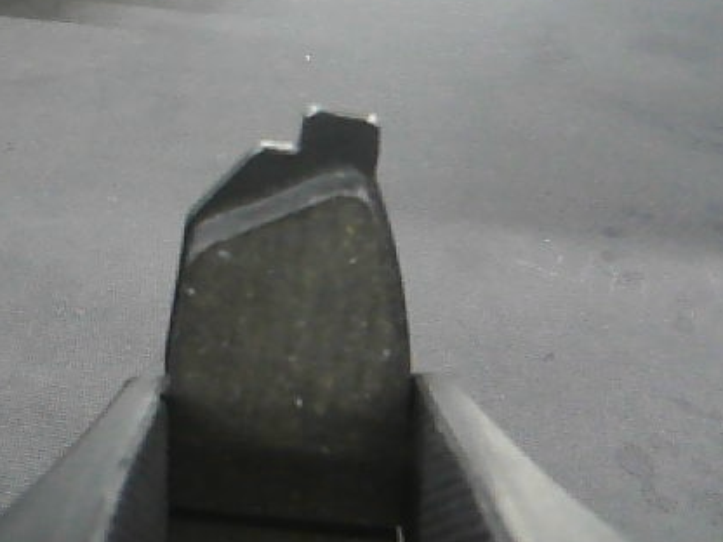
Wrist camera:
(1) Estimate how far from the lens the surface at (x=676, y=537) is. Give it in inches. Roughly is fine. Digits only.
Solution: 18
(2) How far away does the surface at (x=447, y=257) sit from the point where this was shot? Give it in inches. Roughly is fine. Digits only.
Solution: 24
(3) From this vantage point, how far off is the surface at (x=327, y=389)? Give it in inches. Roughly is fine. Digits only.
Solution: 4
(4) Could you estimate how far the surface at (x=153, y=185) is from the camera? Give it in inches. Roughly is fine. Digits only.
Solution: 25
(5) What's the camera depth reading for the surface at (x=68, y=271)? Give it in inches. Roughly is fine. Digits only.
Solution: 22
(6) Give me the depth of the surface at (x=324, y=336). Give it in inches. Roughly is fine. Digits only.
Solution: 4
